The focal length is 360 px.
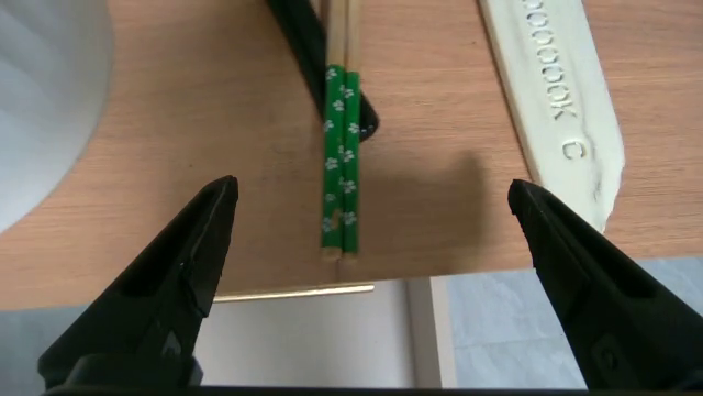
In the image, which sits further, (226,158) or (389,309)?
(389,309)

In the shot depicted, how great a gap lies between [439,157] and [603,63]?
95 millimetres

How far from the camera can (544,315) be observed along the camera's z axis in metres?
0.901

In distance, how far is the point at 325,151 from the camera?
0.449ft

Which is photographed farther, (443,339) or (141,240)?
(443,339)

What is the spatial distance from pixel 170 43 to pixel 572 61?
0.570ft

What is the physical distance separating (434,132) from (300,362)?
17.34 inches

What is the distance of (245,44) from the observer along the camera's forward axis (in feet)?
0.509

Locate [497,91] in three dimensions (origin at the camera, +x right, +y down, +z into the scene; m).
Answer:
(0.065, -0.046, 0.157)

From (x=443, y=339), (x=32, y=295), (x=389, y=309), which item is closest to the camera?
(x=32, y=295)

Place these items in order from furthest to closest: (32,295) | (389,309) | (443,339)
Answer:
(389,309) → (443,339) → (32,295)

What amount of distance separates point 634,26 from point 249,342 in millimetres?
513

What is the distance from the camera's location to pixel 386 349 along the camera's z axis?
49.7cm

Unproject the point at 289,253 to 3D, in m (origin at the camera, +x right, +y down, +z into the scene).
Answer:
(-0.024, 0.022, 0.140)

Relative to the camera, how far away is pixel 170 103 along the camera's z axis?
14.7 centimetres

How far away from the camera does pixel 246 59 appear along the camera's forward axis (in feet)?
0.504

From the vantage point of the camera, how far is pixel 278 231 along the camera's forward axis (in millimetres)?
141

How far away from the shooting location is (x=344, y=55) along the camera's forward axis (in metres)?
0.145

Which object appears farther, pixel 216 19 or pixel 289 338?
pixel 289 338

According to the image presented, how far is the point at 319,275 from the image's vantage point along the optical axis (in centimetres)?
14.0

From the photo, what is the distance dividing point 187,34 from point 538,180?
162 mm

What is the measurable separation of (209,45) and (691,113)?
0.221 m

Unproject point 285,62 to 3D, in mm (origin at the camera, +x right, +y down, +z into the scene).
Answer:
(-28, -58, 154)
